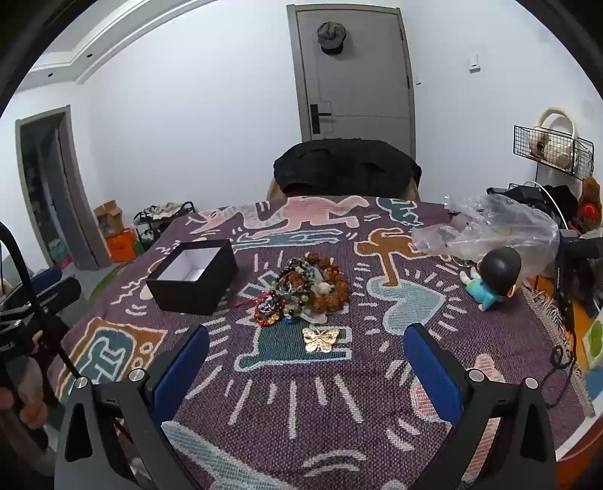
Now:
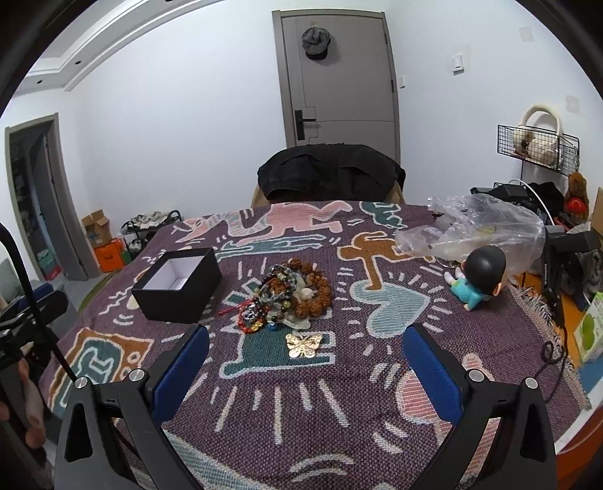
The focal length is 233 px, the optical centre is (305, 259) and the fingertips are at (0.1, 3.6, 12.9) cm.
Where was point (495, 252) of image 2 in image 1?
[511, 254]
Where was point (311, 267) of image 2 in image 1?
[328, 261]
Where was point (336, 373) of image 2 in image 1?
[352, 369]
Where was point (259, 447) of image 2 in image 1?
[272, 441]
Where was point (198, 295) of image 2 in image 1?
[214, 287]
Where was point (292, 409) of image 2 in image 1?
[307, 404]
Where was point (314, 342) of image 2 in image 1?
[331, 337]
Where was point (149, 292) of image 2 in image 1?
[163, 283]
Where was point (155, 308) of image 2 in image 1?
[169, 298]
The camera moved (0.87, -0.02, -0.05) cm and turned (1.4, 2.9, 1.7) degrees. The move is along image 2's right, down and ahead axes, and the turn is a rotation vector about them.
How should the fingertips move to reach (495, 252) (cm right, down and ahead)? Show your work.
Match in image 1: (511, 254)
Lens distortion: too large to triangulate
Estimated depth ≈ 21.7 cm
Right of the camera ≈ 23.7 cm
Down from the camera ≈ -0.8 cm
Offset = (right, down, depth) - fingertips = (23.7, -0.8, 21.7) - (0.1, 3.6, 12.9) = (23.6, -4.4, 8.8) cm
Between the fingers? no
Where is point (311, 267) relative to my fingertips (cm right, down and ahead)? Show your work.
Match in image 1: (328, 261)
Lens distortion: small
Without the rotation = (328, 261) rotated by (-1.4, -2.9, -1.7) degrees = (316, 266)
Disparity in x = 316 - 311 = 5 px, too small to triangulate
Estimated depth ≈ 33.8 cm
Right of the camera = (x - centre x) × depth / focal length = (311 - 305) × 33.8 / 233 = 0.9 cm
Down from the camera = (y - centre y) × depth / focal length = (267 - 259) × 33.8 / 233 = 1.2 cm
Offset = (right, down, depth) - fingertips = (0.9, 1.2, 33.8) - (0.1, 3.6, 12.9) = (0.8, -2.4, 20.9) cm
Between the fingers? no
